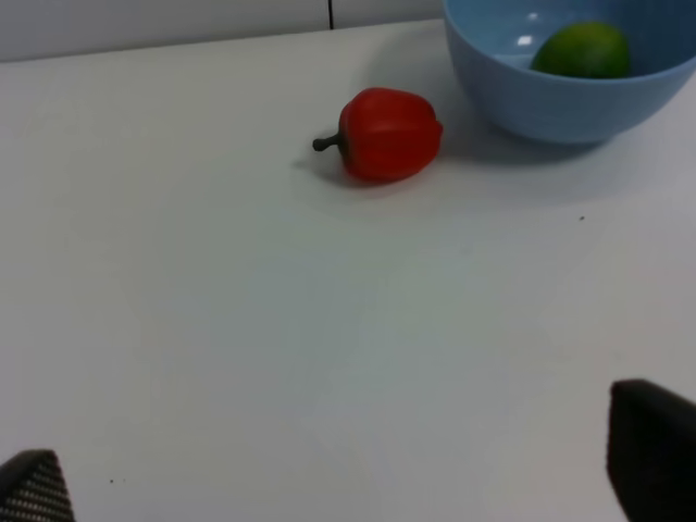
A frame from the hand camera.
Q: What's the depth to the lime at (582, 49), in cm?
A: 47.9 cm
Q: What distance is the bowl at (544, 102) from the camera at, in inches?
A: 17.6 in
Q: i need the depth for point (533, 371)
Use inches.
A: 15.9 in
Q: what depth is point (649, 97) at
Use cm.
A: 44.5 cm
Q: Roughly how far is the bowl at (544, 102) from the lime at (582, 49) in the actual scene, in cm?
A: 6.6 cm
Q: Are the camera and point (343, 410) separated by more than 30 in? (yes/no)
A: No
